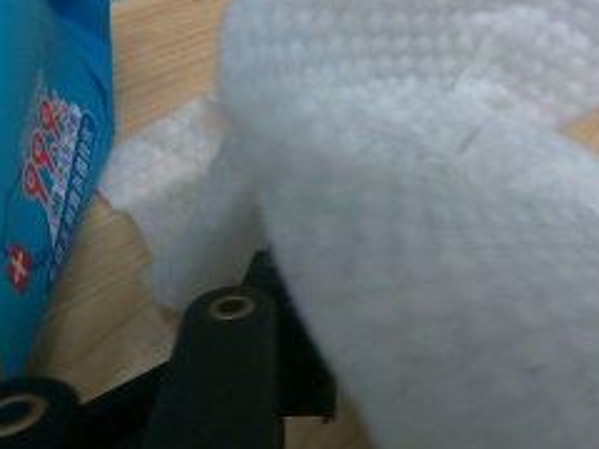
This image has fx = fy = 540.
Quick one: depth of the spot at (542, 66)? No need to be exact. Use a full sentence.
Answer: From the lens, the spot at (542, 66) is about 13 centimeters away.
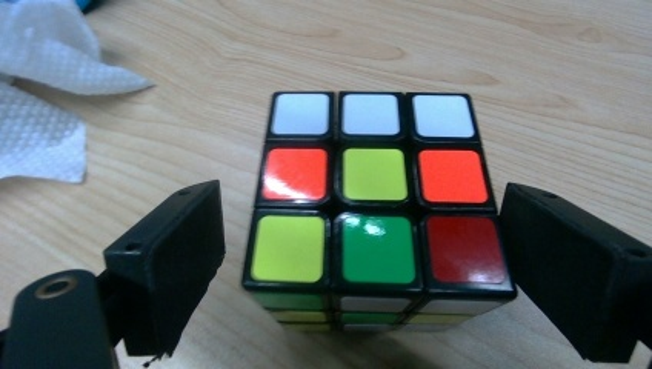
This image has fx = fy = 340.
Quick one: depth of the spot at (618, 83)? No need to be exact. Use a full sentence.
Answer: From the lens, the spot at (618, 83) is about 17 centimeters away.
